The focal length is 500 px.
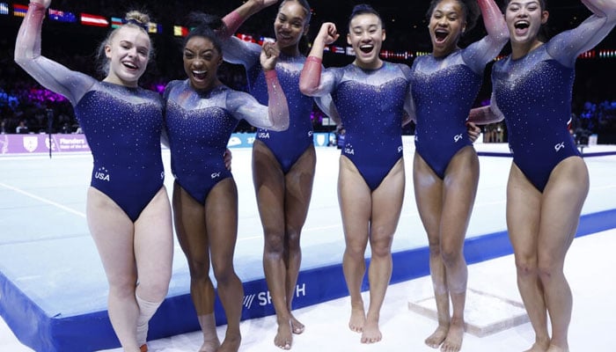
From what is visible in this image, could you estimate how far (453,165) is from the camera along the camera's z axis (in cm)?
293

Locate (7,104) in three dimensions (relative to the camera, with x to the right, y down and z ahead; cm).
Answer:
(-1091, -260, 1802)

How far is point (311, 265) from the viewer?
3.80 m

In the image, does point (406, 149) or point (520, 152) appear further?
point (406, 149)

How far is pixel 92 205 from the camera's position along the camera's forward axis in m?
2.45

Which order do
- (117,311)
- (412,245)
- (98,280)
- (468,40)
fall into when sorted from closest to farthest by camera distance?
1. (117,311)
2. (98,280)
3. (412,245)
4. (468,40)

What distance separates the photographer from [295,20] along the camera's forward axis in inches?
121

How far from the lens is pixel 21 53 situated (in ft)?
7.55

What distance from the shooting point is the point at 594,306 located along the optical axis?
142 inches

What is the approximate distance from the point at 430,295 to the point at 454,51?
1.94 metres

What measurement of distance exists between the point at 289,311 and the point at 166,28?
20.1 metres

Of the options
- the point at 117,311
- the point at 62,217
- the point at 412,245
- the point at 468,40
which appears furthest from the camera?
the point at 468,40

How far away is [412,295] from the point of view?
13.0 feet

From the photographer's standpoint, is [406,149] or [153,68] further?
[406,149]

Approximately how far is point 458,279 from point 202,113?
1.78 m

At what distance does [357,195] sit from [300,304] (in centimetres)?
110

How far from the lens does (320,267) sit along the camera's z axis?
12.3 ft

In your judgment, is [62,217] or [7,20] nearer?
[62,217]

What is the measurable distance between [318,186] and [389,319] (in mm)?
5119

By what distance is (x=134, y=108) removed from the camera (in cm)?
249

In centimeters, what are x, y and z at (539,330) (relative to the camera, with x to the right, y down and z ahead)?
(127, 85, 272)

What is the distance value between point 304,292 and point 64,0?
66.2 ft

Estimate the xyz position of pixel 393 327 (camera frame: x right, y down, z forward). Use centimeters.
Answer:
(57, 100, 329)
